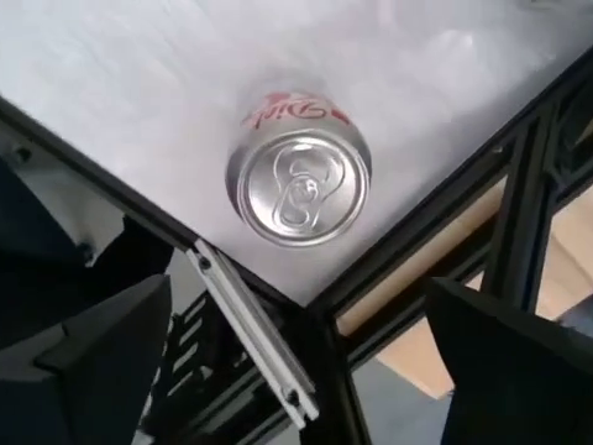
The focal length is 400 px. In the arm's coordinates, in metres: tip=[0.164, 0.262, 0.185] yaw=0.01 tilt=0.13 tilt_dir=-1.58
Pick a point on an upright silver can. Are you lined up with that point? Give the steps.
Upright silver can: at (298, 186)
Going straight down, the gripper lands at: (289, 196)
Gap right in the picture ≈ 0.004 m
Gap up in the picture ≈ 0.004 m
Picture right, in the arm's axes = (cos(yaw), sin(yaw)) = (cos(0.01), sin(0.01)) = (1.000, 0.010)
Picture up, in the arm's axes = (-sin(yaw), cos(yaw)) = (-0.010, 1.000)
Move = gap right × picture right + gap up × picture up = 0.004 × (1.000, 0.010) + 0.004 × (-0.010, 1.000) = (0.004, 0.004) m
New position = tip + move = (0.164, 0.262) + (0.004, 0.004) = (0.168, 0.266) m
Distance to move = √(0.004² + 0.004²) = 0.006 m
Lined up (within 0.02 m)? 0.006 < 0.02, so yes
